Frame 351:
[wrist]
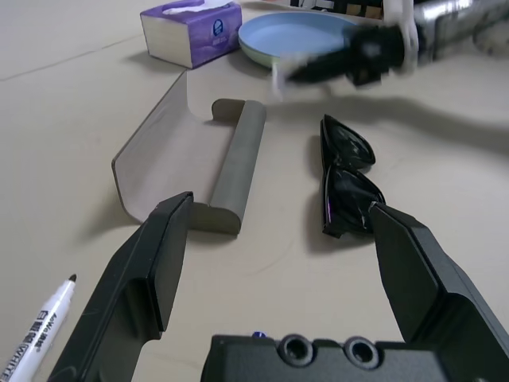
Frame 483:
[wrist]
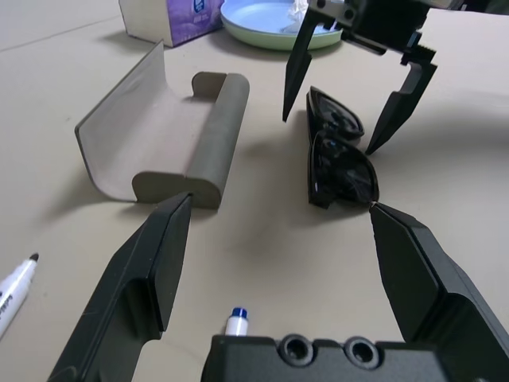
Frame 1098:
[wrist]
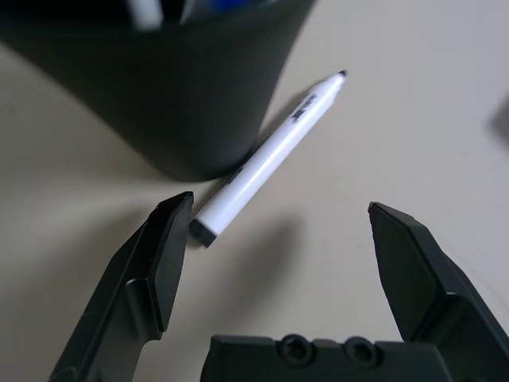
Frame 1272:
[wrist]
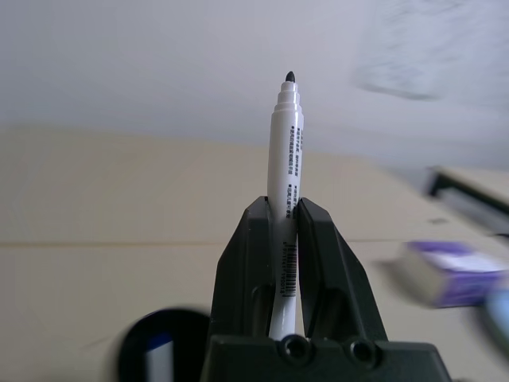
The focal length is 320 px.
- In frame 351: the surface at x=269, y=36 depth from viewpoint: 50 centimeters
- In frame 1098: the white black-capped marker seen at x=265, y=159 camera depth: 16 centimeters
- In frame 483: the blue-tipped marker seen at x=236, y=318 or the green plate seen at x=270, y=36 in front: the blue-tipped marker
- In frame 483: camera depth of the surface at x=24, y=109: 30 centimeters
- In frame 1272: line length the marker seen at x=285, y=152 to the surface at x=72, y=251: 41 centimeters
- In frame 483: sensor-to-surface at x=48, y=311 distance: 16 centimeters
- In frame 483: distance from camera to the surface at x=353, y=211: 21 centimeters
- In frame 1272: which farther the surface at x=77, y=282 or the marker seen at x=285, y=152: the surface at x=77, y=282
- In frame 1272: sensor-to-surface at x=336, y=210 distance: 67 centimeters
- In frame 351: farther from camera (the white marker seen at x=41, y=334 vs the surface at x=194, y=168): the surface at x=194, y=168
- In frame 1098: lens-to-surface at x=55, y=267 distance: 15 centimeters
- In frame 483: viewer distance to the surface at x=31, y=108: 30 centimeters
